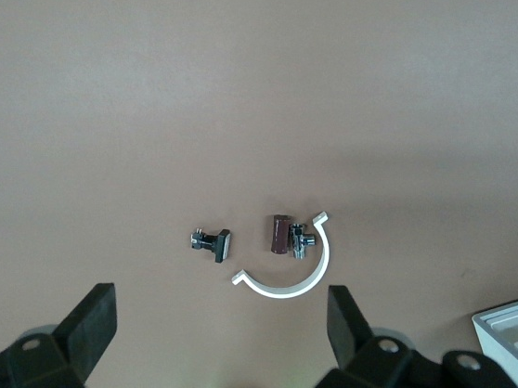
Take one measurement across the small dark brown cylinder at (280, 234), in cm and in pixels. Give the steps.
Actual size ~ 6.4 cm
Opposite edges: (279, 254), (282, 216)
Size in pixels = sqrt((282 - 279)**2 + (254 - 216)**2) = 38 px
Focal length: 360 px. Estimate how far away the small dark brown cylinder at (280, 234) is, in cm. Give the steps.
Distance from the camera = focal length * actual size / size in pixels = 360 * 6.4 / 38 = 60.6 cm
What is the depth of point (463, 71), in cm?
57.1
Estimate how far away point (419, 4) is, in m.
0.56
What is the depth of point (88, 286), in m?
0.65
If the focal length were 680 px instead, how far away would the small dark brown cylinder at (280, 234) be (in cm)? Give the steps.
Distance from the camera = focal length * actual size / size in pixels = 680 * 6.4 / 38 = 114.5 cm
